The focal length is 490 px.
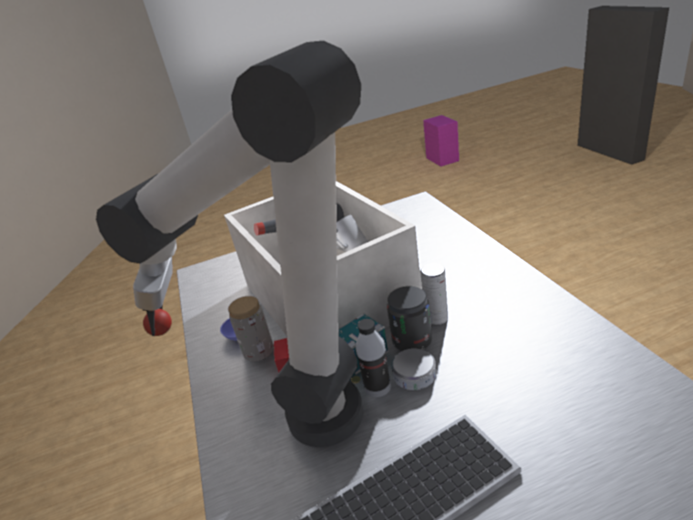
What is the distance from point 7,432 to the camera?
92.97 inches

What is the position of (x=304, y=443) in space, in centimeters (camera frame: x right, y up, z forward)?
(-7.5, -32.4, 87.6)

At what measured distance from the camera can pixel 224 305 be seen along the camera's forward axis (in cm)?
129.9

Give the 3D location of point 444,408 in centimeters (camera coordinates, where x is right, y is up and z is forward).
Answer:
(17.7, -27.0, 90.1)

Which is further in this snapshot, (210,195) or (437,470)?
(437,470)

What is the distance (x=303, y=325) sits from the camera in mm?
748

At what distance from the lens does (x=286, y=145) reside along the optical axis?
1.825ft

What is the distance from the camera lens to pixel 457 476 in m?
0.766

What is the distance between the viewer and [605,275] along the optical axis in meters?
2.642

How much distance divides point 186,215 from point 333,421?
0.432 m

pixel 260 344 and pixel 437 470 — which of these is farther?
pixel 260 344

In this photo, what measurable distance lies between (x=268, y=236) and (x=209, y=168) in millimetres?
671

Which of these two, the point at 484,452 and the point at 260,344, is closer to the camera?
the point at 484,452

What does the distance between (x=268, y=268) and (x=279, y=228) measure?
1.251ft

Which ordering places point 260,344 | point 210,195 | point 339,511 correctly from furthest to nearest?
point 260,344 → point 339,511 → point 210,195

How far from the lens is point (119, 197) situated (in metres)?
0.782

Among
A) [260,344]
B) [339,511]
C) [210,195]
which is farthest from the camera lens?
[260,344]

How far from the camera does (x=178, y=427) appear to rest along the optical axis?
2213 millimetres

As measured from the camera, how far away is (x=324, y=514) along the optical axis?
29.60 inches

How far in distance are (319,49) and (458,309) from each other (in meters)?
0.722

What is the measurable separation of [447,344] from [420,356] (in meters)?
0.097

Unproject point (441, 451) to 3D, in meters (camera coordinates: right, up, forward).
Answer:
(0.154, -0.312, 0.808)

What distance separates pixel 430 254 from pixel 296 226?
30.02 inches
